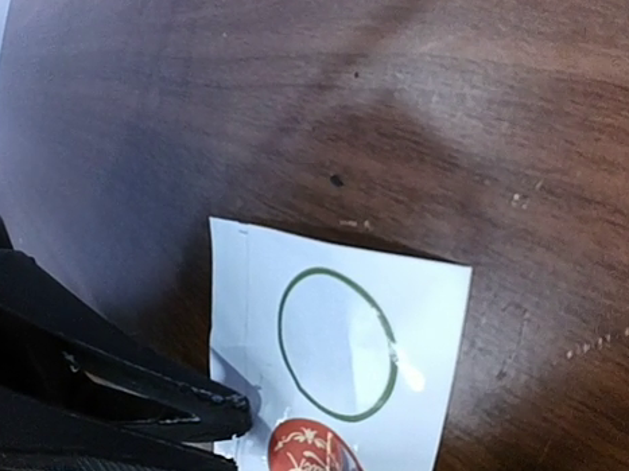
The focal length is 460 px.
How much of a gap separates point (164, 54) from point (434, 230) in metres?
0.105

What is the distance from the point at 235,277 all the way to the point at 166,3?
3.74 inches

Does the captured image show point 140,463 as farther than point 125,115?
No

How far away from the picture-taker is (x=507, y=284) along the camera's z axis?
0.223 ft

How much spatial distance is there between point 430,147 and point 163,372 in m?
0.076

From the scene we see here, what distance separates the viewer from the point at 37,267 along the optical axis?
0.351ft

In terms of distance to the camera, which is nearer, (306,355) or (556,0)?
(556,0)

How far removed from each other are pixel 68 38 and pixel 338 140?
0.196 meters

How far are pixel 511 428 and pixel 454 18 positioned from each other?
70 mm

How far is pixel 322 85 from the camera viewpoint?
92 millimetres

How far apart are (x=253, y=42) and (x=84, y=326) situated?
0.265ft

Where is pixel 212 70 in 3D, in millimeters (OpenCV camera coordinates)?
(-27, -45, 116)

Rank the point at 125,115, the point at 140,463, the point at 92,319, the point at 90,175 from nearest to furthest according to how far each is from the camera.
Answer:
the point at 140,463 → the point at 92,319 → the point at 125,115 → the point at 90,175

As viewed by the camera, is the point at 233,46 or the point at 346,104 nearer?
the point at 346,104

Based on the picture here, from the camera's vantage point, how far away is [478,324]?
0.071 metres

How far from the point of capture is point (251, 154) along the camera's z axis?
10.7cm

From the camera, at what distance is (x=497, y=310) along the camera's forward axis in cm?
6.9

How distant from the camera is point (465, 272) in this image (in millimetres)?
73

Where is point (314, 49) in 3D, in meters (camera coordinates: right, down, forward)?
(0.000, -0.040, 0.092)

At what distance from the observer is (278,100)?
0.329 ft

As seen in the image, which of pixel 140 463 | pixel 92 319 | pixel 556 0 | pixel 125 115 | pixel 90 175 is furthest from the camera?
pixel 90 175

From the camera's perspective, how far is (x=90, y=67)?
0.582 feet

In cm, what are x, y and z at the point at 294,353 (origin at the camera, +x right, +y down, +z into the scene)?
(-0.4, 2.6, 10.0)
